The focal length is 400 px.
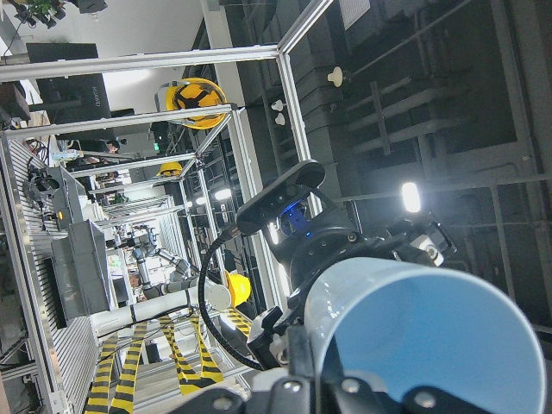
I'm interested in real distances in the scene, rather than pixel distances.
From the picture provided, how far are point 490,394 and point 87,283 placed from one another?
1746 millimetres

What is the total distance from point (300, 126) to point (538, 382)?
1.133m

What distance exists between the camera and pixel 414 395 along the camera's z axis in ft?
0.348

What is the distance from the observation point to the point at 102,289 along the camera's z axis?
166.7 centimetres

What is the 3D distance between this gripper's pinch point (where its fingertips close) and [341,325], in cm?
4.5

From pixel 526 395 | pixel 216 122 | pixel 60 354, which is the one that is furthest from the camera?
pixel 216 122

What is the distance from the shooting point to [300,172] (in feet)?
1.064

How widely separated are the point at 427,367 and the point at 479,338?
3.3 centimetres

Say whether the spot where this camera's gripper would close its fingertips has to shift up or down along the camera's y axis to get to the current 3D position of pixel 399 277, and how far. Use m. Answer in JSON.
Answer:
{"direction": "up", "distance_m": 0.034}

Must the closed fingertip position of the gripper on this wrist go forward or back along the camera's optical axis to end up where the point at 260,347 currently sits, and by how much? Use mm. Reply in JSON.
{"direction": "forward", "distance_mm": 77}

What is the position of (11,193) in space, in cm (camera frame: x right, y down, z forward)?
(-94.5, -5.3, 141.3)

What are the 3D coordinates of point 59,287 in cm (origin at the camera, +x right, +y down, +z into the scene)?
(-88.2, 31.9, 161.3)

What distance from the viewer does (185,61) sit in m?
1.120

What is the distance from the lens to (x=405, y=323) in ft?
0.652

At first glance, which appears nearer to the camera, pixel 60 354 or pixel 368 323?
pixel 368 323

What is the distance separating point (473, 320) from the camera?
0.161 meters

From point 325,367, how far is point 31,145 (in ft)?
6.992

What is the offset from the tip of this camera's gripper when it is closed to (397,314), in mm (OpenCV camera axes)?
(47, -4, 40)

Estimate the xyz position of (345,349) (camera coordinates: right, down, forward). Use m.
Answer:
(0.034, 0.071, 0.201)

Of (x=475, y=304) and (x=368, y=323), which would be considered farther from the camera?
(x=368, y=323)

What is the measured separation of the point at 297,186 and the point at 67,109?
1.966 metres

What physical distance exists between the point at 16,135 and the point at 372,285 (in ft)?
5.698

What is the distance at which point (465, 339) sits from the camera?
0.550 ft

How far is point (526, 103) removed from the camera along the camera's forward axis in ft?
8.470

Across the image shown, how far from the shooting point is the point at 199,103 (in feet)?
5.926

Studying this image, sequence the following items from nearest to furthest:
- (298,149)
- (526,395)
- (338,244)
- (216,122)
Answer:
(526,395) < (338,244) < (298,149) < (216,122)

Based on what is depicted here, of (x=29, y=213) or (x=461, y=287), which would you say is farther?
(x=29, y=213)
